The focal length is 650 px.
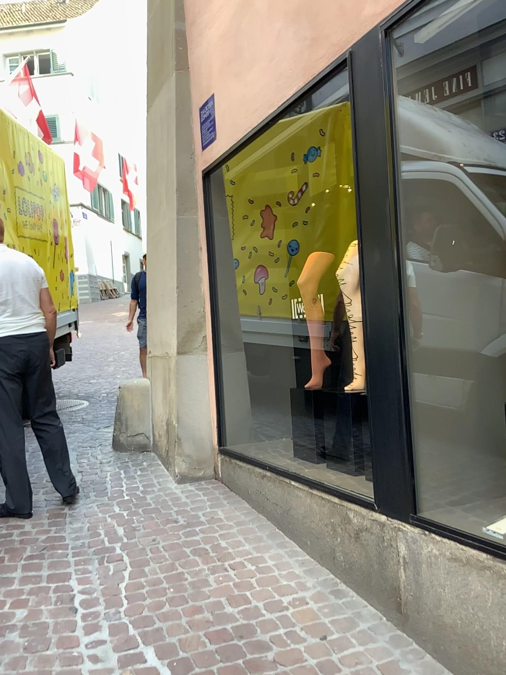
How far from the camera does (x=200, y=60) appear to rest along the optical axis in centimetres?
409

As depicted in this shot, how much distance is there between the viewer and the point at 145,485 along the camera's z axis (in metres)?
4.07

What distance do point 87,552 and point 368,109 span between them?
2.36 metres

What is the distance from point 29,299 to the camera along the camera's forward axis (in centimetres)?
362

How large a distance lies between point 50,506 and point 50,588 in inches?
39.3

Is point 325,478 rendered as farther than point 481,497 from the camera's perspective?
Yes

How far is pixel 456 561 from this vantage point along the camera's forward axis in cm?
212

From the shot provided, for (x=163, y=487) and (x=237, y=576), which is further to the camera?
(x=163, y=487)

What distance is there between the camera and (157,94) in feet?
14.3

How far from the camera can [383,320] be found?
7.81ft

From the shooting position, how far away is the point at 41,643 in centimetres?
238

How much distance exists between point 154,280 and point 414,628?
288 centimetres

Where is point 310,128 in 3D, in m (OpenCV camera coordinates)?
(0.31, -1.12, 3.50)

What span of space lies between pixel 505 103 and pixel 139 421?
10.5 ft

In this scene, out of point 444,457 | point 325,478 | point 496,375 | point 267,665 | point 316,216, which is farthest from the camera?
point 316,216

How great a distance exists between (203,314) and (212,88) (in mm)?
1385

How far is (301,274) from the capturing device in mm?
3600

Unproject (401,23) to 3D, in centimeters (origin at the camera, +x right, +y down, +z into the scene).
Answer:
(53, -112, 234)

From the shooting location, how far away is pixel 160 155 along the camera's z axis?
4.32 meters

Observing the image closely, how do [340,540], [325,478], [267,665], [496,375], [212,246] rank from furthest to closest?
[212,246], [325,478], [340,540], [496,375], [267,665]

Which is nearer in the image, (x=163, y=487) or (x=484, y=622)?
(x=484, y=622)

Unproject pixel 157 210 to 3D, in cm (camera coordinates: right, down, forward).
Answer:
(-65, -86, 441)

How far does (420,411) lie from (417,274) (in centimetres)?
51
